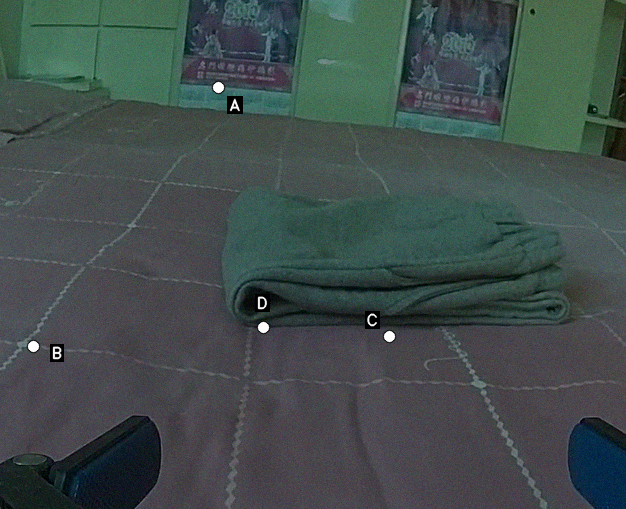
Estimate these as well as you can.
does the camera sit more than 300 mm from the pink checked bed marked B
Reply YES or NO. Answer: YES
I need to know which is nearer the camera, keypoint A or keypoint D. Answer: keypoint D
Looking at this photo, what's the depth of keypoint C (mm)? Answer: 450
